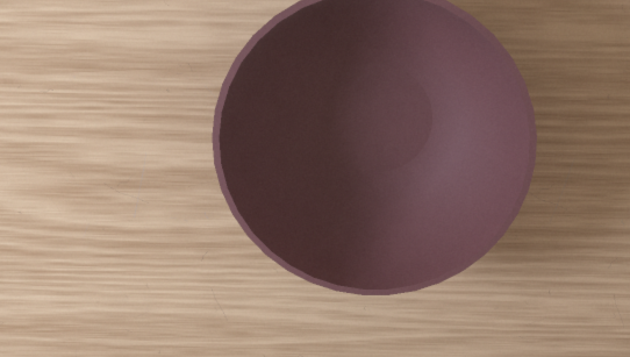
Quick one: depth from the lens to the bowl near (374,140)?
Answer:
0.405m
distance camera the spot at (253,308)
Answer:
0.446m
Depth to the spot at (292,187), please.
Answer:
0.402m
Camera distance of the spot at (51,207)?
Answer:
0.437m
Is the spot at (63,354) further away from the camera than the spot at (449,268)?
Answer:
yep
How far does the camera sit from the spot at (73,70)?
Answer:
0.412m
